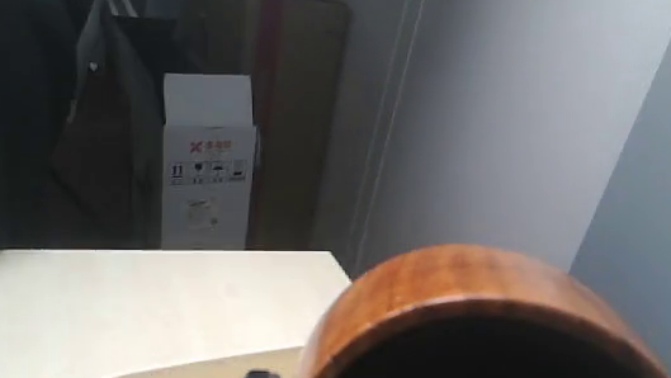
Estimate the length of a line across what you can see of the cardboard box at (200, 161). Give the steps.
Real size: about 20.5 cm
Edges: (163, 161), (252, 162)
Size in pixels = sqrt((252 - 163)^2 + (162 - 161)^2) = 89 px
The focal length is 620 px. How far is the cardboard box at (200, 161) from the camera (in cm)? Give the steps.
Distance from the camera = focal length * real size / size in pixels = 620 * 20.5 / 89 = 142.8 cm
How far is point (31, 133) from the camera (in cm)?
60.8
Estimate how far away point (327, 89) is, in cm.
158.1
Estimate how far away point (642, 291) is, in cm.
77.3
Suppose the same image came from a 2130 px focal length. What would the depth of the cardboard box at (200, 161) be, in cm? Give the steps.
Distance from the camera = focal length * real size / size in pixels = 2130 * 20.5 / 89 = 490.6 cm
